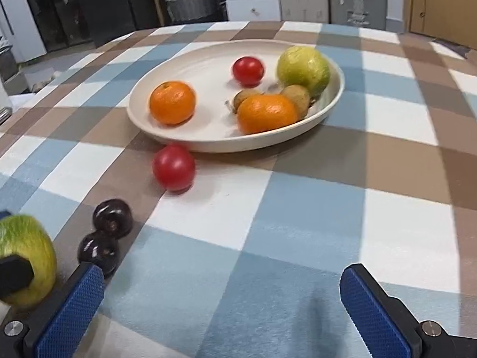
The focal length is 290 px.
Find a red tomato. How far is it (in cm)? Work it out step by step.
Position in the image: (173, 166)
Opposite edges: (162, 148), (186, 189)
Size in pixels = sqrt((186 - 162)^2 + (189 - 148)^2) = 48 px
Physical size: about 3.1 cm
Depth = focal length * physical size / size in pixels = 290 * 3.1 / 48 = 18.7 cm
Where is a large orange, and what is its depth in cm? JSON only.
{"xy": [173, 99], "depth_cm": 22.8}
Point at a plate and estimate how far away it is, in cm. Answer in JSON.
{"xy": [209, 120], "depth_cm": 24.4}
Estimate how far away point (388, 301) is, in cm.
7.6
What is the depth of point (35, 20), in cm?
234.2
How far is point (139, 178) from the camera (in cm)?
21.1
